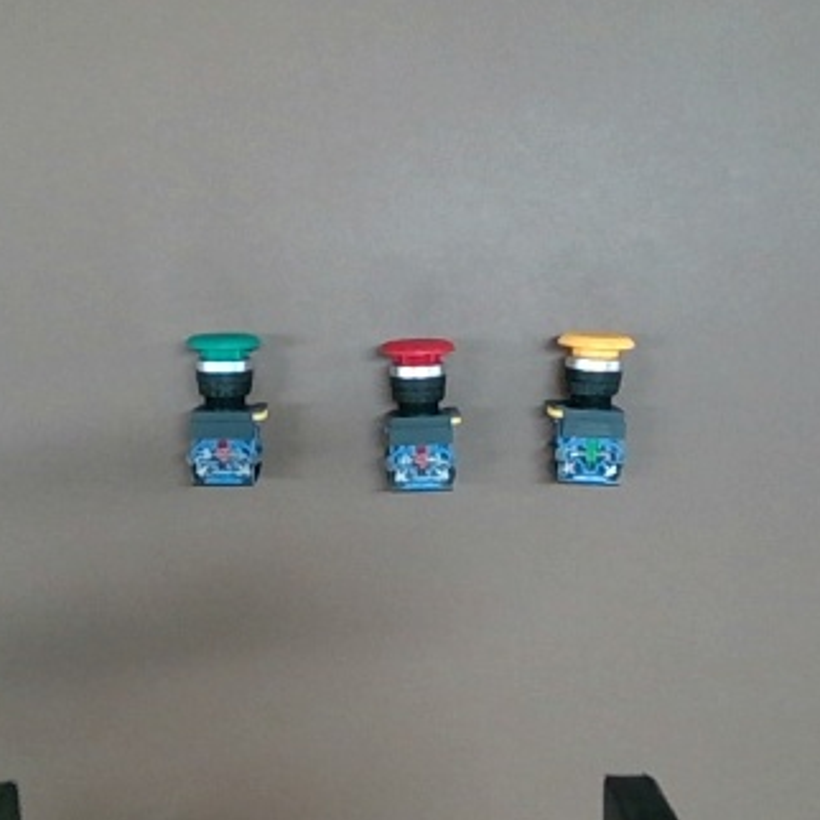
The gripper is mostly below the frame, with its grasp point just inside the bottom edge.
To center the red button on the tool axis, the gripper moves 1.1 inches right and 2.5 inches up.
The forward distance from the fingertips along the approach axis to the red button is 13.8 inches.
